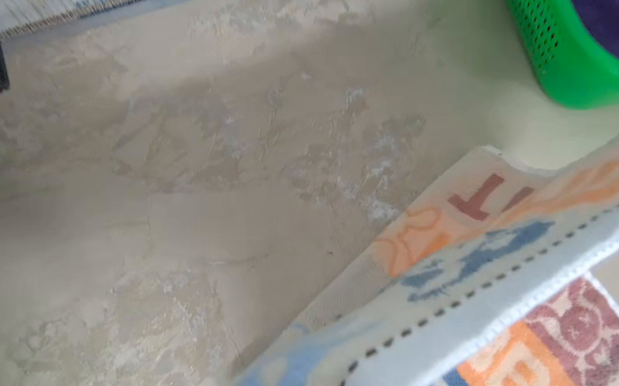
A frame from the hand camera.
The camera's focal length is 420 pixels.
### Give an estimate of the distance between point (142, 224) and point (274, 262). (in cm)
Looks like 11 cm.

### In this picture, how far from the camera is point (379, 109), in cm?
36 cm.

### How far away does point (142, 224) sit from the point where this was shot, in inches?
13 in from the camera.

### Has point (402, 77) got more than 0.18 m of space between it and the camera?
Yes

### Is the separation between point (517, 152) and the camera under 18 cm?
No

